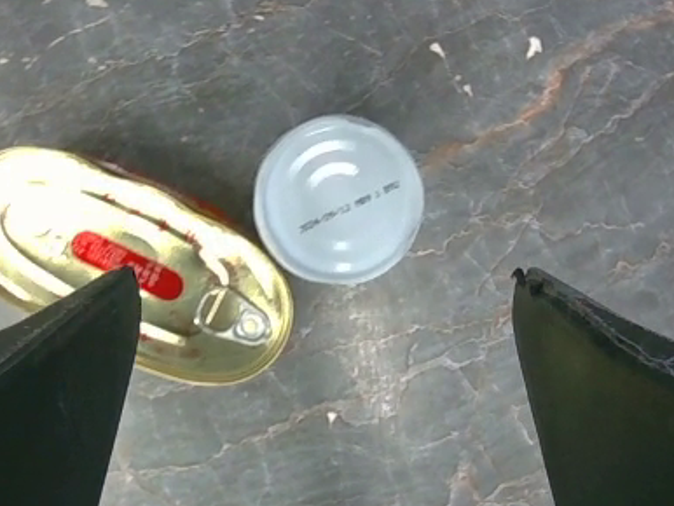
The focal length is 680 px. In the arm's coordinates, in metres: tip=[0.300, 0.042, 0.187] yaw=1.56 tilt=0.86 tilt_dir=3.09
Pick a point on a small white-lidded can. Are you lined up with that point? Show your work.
Small white-lidded can: pixel (337, 189)
Spot straight below the gripper: (310, 251)
Gap right in the image ≈ 0.010 m
Gap up in the image ≈ 0.023 m
Image right, in the arm's axes = (cos(yaw), sin(yaw)) = (cos(1.56), sin(1.56)) = (0.011, 1.000)
Image up, in the arm's axes = (-sin(yaw), cos(yaw)) = (-1.000, 0.011)
Move = gap right · image right + gap up · image up = 0.010 · (0.011, 1.000) + 0.023 · (-1.000, 0.011) = (-0.023, 0.010) m
New position = tip + move = (0.300, 0.042) + (-0.023, 0.010) = (0.277, 0.052) m
Length of the move = √((-0.023)² + 0.010²) = 0.025 m
Lined up (within 0.02 m)? 0.025 ≥ 0.02, so no
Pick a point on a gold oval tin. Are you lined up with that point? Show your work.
Gold oval tin: pixel (46, 218)
Spot straight below the gripper: (310, 251)
Gap right in the image ≈ -0.108 m
Gap up in the image ≈ 0.011 m
Image right, in the arm's axes = (cos(yaw), sin(yaw)) = (cos(1.56), sin(1.56)) = (0.011, 1.000)
Image up, in the arm's axes = (-sin(yaw), cos(yaw)) = (-1.000, 0.011)
Move = gap right · image right + gap up · image up = -0.108 · (0.011, 1.000) + 0.011 · (-1.000, 0.011) = (-0.012, -0.108) m
New position = tip + move = (0.300, 0.042) + (-0.012, -0.108) = (0.288, -0.066) m
Length of the move = √((-0.012)² + (-0.108)²) = 0.109 m
Lined up (within 0.02 m)? 0.109 ≥ 0.02, so no
